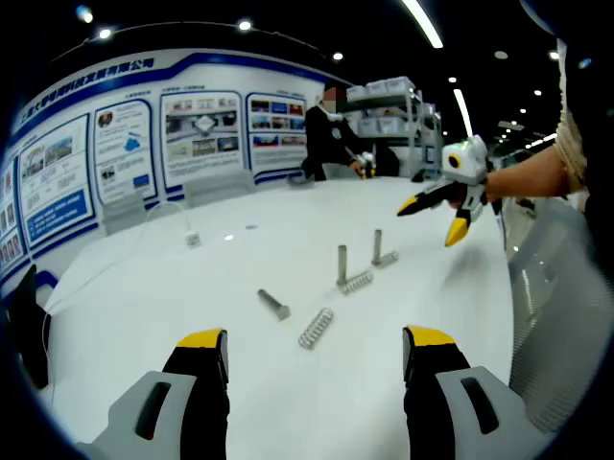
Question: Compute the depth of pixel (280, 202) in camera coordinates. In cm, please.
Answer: I'd say 84.1 cm.

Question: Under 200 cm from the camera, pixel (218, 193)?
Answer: yep

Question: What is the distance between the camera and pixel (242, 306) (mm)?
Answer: Around 243 mm.

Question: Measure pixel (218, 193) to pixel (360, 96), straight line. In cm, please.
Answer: I get 238.7 cm.

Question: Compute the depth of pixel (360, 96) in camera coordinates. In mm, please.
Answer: Maybe 2262 mm.

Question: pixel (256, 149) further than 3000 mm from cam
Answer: nope

